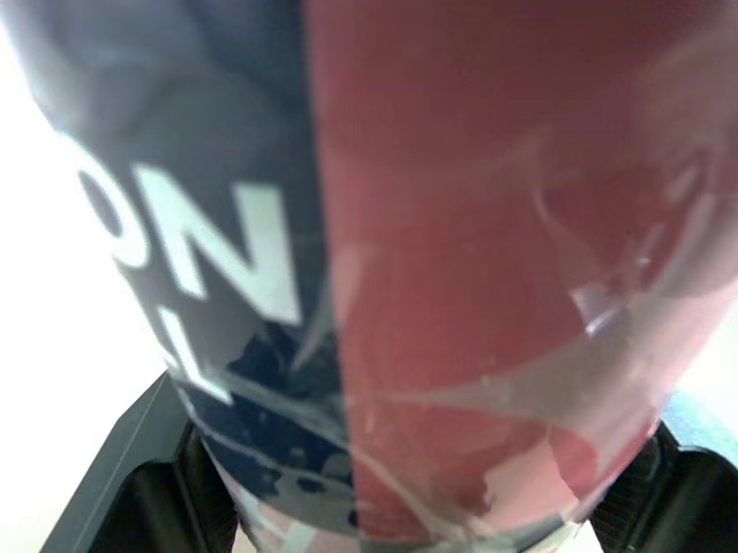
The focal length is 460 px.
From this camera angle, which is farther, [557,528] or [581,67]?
[557,528]

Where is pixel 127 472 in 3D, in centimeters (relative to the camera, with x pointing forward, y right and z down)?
(5.9, -3.2, 2.6)

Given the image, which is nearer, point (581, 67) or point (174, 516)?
point (581, 67)

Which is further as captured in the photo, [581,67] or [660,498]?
[660,498]

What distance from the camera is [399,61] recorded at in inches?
1.36

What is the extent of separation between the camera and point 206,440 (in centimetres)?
6.1

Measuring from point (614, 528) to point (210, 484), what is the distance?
0.062 meters

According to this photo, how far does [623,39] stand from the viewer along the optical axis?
3.5 cm

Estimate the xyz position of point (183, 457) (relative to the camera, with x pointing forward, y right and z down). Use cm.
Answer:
(6.2, -2.6, 2.5)

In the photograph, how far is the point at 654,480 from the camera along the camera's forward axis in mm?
62

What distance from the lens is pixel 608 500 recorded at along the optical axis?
68 mm

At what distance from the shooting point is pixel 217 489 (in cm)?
6.9

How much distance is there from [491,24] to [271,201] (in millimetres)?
23

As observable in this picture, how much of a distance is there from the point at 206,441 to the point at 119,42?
4.8 cm

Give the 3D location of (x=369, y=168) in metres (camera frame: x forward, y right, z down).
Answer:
(0.038, 0.000, -0.009)

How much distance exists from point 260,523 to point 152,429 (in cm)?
2.1

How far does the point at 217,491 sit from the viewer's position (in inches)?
2.72

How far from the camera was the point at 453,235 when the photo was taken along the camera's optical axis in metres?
0.041

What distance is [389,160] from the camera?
3.8cm

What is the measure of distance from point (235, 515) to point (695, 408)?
0.235 ft
